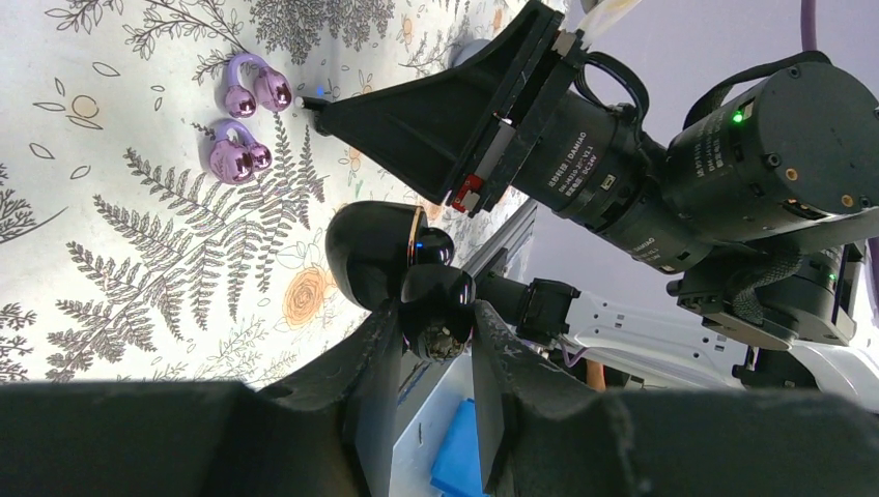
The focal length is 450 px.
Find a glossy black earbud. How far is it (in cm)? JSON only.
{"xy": [437, 295], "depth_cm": 12.2}
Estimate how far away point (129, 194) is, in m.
0.164
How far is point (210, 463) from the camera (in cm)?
3.2
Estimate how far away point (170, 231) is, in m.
0.184
